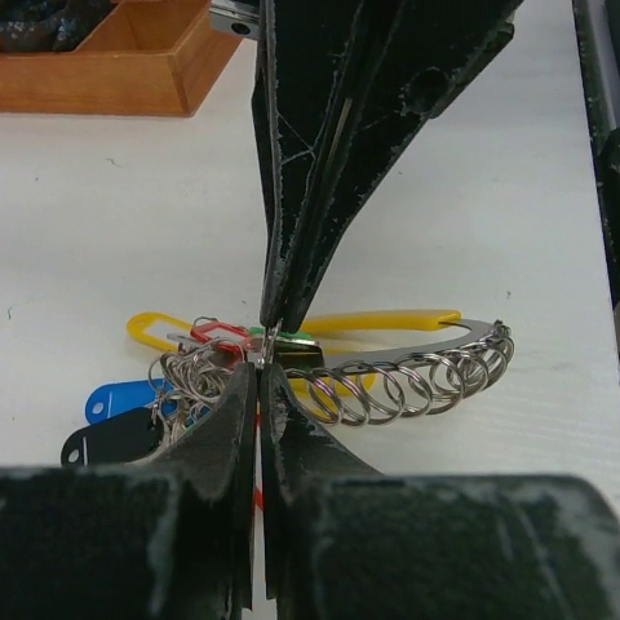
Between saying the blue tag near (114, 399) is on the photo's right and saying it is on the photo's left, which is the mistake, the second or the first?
the first
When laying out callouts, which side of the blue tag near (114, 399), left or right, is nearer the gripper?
right
